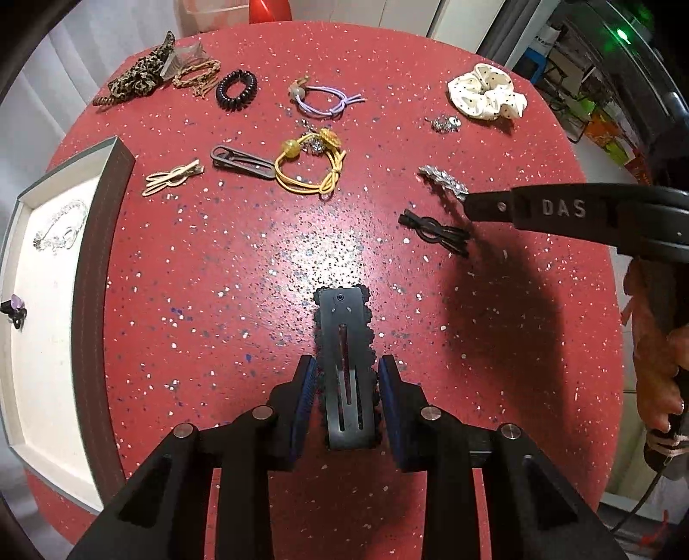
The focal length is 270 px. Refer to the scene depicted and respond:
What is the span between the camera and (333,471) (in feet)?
0.438

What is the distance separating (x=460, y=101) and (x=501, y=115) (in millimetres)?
54

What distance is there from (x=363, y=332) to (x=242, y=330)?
0.071 metres

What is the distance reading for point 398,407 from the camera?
0.084 meters

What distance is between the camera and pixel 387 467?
138mm

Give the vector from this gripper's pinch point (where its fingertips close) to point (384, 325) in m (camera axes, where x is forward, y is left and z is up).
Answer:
(0.025, -0.023, 0.016)

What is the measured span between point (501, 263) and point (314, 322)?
0.144 metres

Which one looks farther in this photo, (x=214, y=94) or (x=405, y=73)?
(x=405, y=73)

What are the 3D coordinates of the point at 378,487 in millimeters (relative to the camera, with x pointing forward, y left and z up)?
(134, -20, -121)

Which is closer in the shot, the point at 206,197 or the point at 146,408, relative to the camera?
the point at 146,408

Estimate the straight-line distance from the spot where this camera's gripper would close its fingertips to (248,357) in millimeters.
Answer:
57

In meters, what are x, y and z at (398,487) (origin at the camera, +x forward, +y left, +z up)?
(0.135, -0.033, -0.123)

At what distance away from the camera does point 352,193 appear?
0.172 metres

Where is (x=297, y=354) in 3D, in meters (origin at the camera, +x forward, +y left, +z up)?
(0.146, 0.028, -0.034)

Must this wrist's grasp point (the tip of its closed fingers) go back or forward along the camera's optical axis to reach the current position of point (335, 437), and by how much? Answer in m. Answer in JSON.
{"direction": "back", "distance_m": 0.020}

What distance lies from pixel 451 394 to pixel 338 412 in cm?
8.1

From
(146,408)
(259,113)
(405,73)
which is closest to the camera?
(146,408)

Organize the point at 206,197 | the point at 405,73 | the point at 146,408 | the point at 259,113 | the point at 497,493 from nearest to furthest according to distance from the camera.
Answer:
1. the point at 497,493
2. the point at 146,408
3. the point at 206,197
4. the point at 259,113
5. the point at 405,73

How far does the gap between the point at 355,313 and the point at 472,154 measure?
0.189m

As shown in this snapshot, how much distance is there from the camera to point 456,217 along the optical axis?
17.9 centimetres

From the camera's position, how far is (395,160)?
184 millimetres

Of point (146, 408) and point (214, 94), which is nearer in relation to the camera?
point (146, 408)

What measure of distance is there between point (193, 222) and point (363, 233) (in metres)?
0.116

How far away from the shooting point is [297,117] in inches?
7.20

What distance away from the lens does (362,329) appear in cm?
12.5

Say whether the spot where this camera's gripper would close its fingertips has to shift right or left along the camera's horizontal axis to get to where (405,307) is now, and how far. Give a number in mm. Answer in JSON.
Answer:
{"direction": "right", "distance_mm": 36}

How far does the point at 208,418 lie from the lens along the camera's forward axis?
0.131 meters
